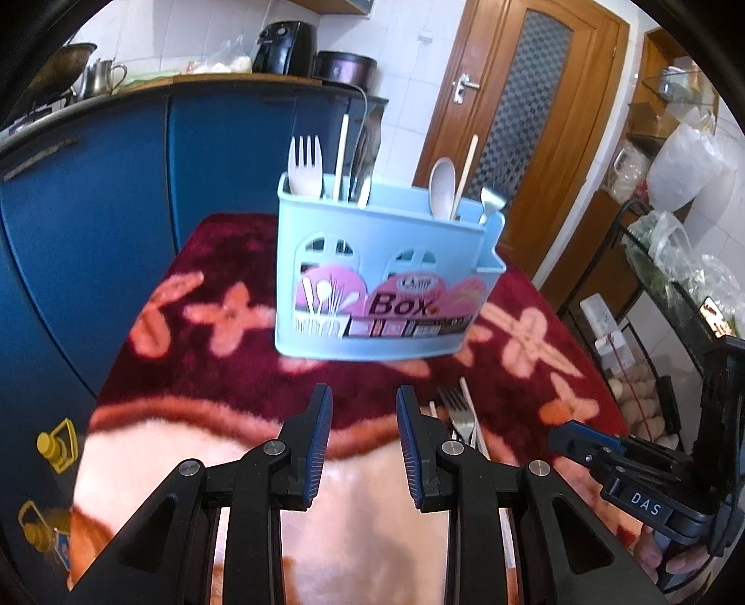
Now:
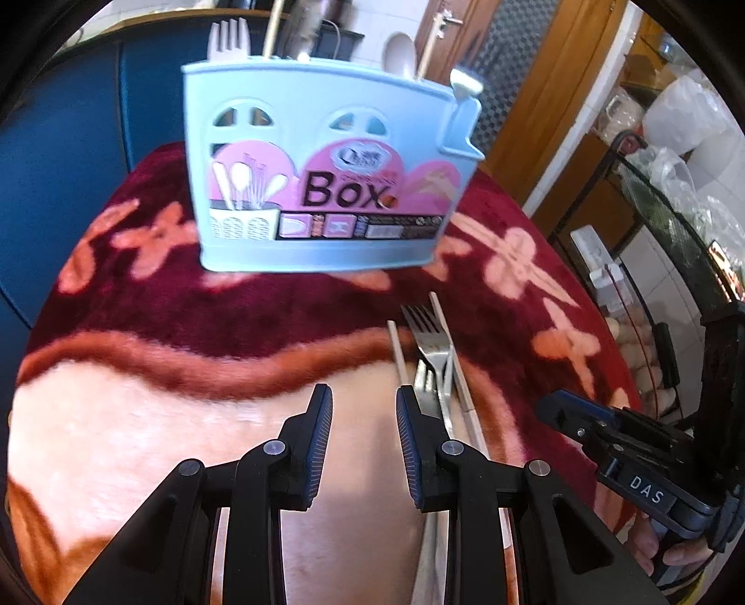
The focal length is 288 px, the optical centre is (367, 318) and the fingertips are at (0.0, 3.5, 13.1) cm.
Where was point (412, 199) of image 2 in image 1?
[450, 307]
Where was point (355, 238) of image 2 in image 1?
[404, 336]
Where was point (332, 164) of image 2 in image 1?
[395, 288]
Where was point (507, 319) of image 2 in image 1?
[518, 396]
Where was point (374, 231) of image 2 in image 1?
[419, 330]
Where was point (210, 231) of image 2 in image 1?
[291, 327]
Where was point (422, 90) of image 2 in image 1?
[463, 230]
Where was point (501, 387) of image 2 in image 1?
[512, 449]
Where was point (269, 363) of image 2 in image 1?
[343, 434]
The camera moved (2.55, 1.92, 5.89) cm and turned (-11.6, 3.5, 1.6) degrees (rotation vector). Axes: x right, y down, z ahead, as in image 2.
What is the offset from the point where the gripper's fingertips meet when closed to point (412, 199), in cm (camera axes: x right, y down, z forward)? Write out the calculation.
In image 1: (450, 307)
Lens distortion: too large to triangulate
Depth ≈ 17.7 cm
Right of the camera ≈ 3.0 cm
Down from the camera ≈ -7.9 cm
From the fingertips = (right, down, depth) − fingertips = (3.0, -7.9, 17.7) − (0.0, 3.5, 13.1) = (3.0, -11.4, 4.6) cm
Between the fingers? no
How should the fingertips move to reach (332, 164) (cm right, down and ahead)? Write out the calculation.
In image 1: (395, 288)
Lens distortion: too large to triangulate
Depth ≈ 13.9 cm
Right of the camera ≈ -1.9 cm
Down from the camera ≈ -8.3 cm
From the fingertips = (right, down, depth) − fingertips = (-1.9, -8.3, 13.9) − (0.0, 3.5, 13.1) = (-1.9, -11.8, 0.8) cm
Between the fingers? no
